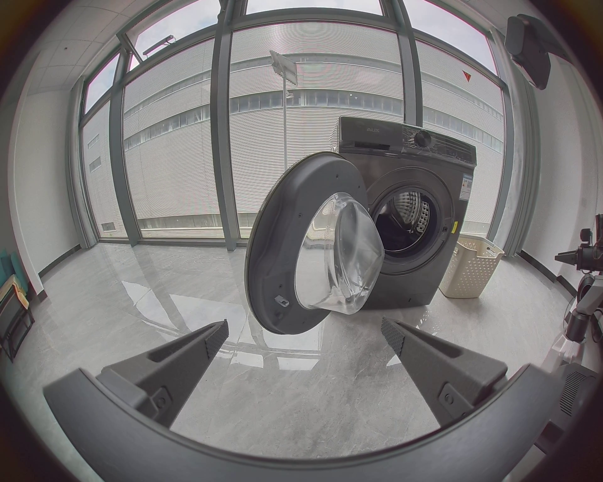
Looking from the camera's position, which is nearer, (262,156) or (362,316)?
(362,316)

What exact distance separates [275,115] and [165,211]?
4.730 ft

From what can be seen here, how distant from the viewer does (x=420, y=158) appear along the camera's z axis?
0.445m

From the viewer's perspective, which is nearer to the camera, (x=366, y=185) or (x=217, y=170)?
(x=366, y=185)

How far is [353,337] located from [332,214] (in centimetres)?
60.9

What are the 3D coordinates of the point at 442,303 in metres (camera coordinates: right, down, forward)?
(0.839, 0.373, 0.737)

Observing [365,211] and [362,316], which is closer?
[365,211]

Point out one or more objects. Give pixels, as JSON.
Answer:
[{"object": "machine", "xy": [409, 207]}, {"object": "basket", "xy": [470, 266]}]

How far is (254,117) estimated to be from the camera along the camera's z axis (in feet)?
3.425

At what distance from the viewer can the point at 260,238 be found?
0.232 metres

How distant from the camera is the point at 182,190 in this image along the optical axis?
1311 mm

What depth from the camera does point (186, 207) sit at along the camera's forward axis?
54.75 inches

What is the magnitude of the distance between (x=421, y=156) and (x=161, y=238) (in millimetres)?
2311

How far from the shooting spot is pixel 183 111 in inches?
39.08

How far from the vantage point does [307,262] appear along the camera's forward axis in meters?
0.286

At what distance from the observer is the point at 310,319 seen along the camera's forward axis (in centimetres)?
38.9

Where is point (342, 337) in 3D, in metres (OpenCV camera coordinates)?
(0.184, 0.427, 0.636)

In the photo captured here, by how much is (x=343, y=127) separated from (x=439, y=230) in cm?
56.1
